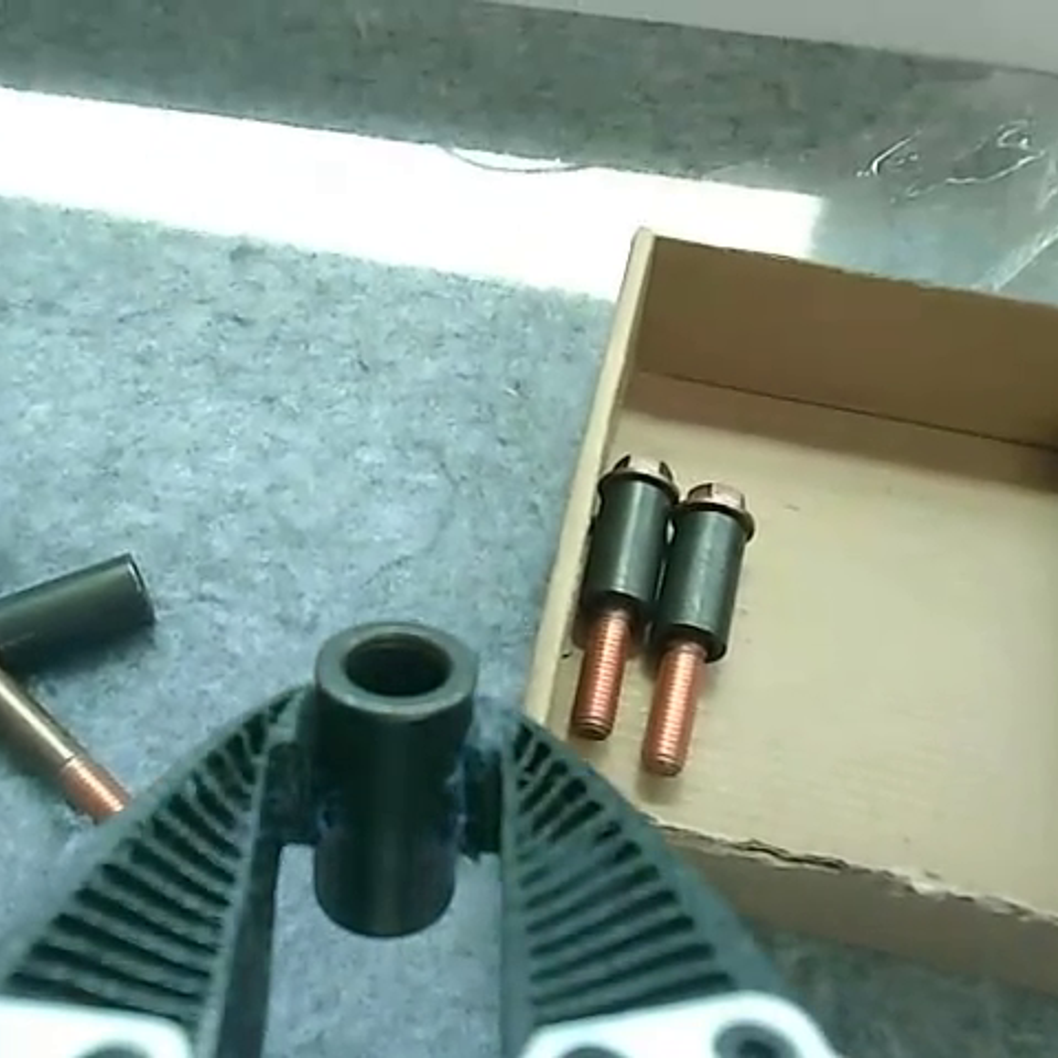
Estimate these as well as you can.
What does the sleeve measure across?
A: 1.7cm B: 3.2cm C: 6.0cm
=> A
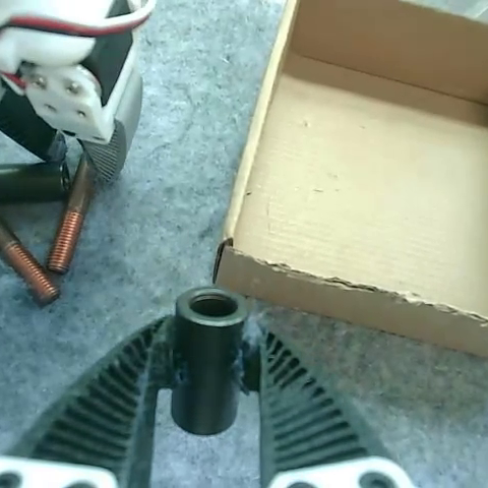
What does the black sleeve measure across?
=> 1.7cm.
